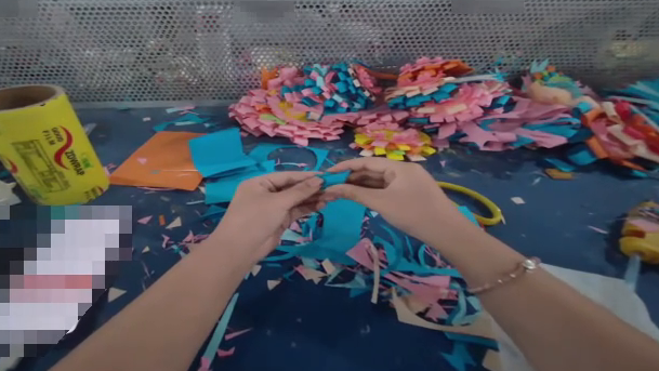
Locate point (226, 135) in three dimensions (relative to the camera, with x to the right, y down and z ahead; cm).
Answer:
(-14.1, -8.9, 45.8)

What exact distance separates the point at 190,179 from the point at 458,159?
37.3 cm

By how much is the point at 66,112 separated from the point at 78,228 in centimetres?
16.0

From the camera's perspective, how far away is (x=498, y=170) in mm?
523

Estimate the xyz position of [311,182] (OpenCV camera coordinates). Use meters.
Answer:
(-0.018, -0.005, 0.319)

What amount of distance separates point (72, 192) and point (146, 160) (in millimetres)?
119

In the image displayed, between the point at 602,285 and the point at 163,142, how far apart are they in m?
0.539

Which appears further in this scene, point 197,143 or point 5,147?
point 197,143

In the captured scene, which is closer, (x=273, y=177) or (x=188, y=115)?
(x=273, y=177)

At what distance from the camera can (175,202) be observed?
39.9cm

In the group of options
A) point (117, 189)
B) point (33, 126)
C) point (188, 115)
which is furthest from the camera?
point (188, 115)

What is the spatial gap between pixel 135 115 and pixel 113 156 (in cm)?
16.5

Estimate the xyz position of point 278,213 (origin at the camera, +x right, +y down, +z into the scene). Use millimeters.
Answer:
(-43, 29, 294)

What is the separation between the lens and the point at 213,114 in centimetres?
59.1

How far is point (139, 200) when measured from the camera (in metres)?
0.396

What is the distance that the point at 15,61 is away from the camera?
0.717m

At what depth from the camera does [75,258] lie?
32.9cm

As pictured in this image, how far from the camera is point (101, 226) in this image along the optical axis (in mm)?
346

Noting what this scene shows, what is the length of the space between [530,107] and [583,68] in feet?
1.153

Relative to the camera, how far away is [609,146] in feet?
1.748

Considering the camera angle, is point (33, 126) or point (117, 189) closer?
point (33, 126)

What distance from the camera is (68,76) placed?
71.0cm

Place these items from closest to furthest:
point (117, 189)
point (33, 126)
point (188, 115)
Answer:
point (33, 126), point (117, 189), point (188, 115)
